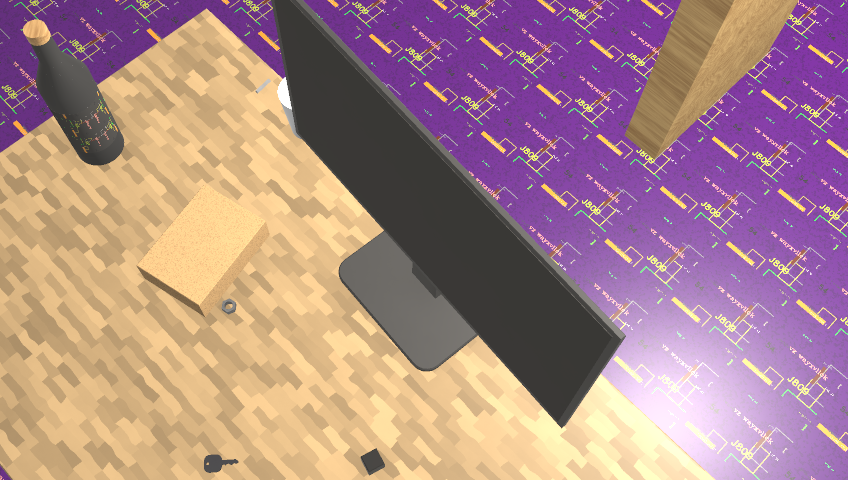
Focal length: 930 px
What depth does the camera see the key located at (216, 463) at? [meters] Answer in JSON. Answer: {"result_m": 1.30}
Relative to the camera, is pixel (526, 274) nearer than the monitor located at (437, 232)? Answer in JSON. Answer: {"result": true}
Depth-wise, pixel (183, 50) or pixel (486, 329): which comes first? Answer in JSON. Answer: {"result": "pixel (486, 329)"}
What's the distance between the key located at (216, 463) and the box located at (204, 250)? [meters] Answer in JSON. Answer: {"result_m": 0.31}
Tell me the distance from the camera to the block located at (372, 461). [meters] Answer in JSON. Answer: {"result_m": 1.28}
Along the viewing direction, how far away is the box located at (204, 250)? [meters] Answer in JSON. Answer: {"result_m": 1.38}
